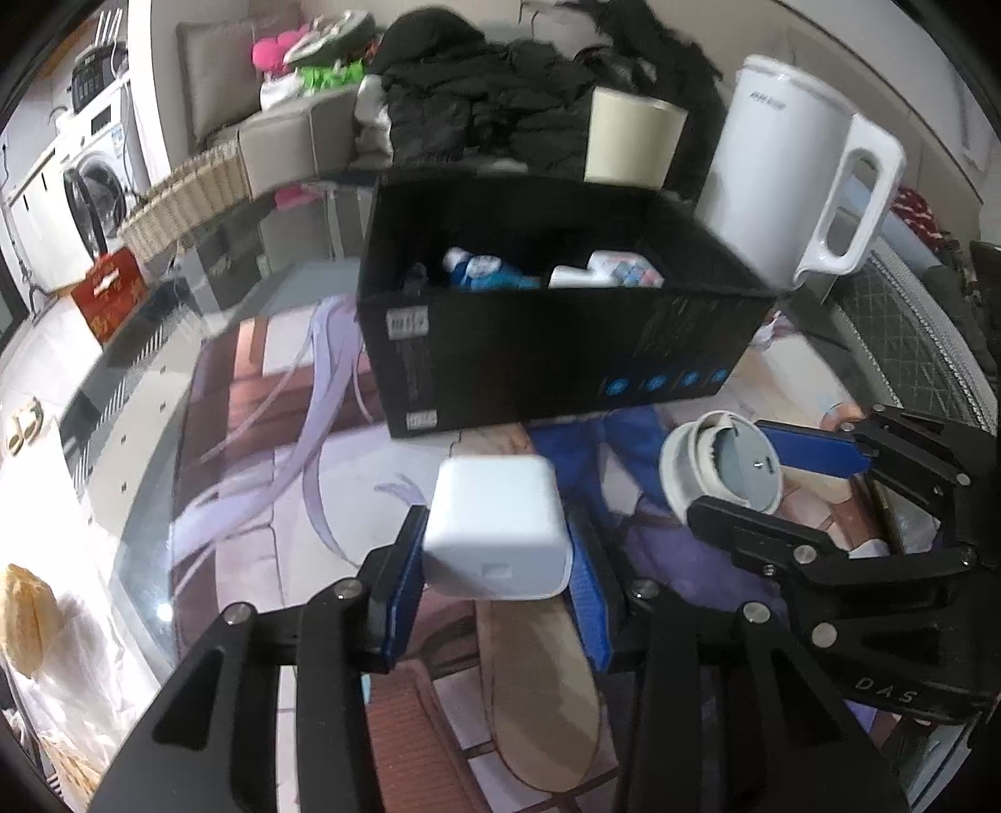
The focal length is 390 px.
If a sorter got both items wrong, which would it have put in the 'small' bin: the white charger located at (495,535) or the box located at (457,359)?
the box
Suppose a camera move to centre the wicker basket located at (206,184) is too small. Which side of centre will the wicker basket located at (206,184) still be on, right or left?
left
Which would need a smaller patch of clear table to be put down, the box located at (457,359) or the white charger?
the white charger
